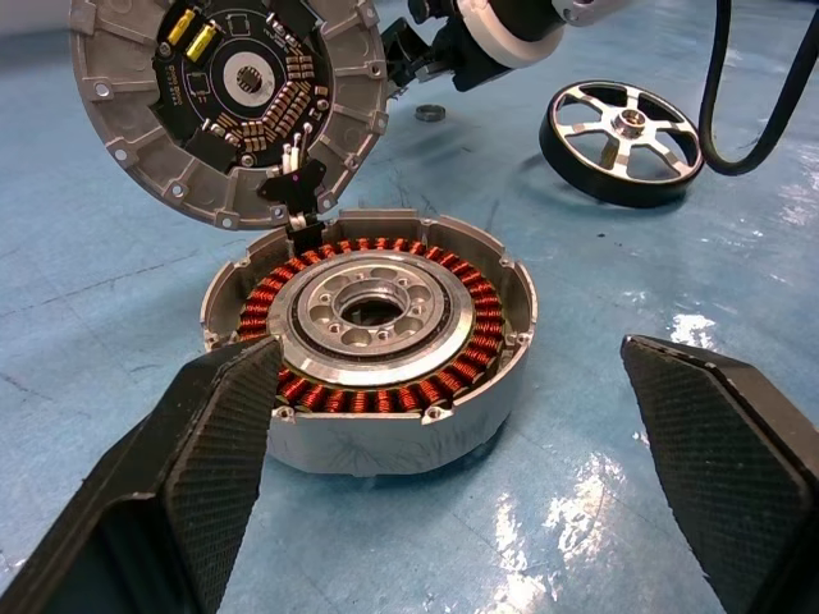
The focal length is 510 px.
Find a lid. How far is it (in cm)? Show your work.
Location: (214, 96)
Edge pixels: (90, 115), (387, 115)
Apparent size = 387 − 90 = 297 px
Physical size ≈ 9.2 cm
Depth = focal length × physical size ÷ apparent size = 510 × 9.2 ÷ 297 = 15.8 cm
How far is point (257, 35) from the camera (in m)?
0.16
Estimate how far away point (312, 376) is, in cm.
13.4
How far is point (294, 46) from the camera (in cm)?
16.4
